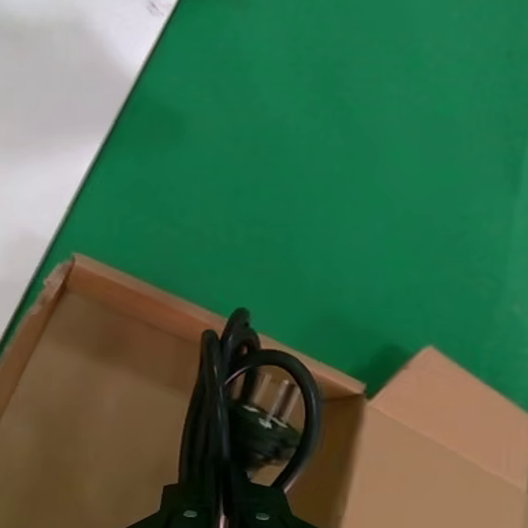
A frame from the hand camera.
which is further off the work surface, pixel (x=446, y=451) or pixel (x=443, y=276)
It's pixel (x=446, y=451).
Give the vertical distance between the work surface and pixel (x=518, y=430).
Its height is 15 mm.
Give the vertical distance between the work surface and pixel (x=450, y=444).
Its height is 29 mm.
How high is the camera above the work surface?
The camera is at 311 mm.
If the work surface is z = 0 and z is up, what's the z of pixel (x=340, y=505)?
It's 44 mm up.
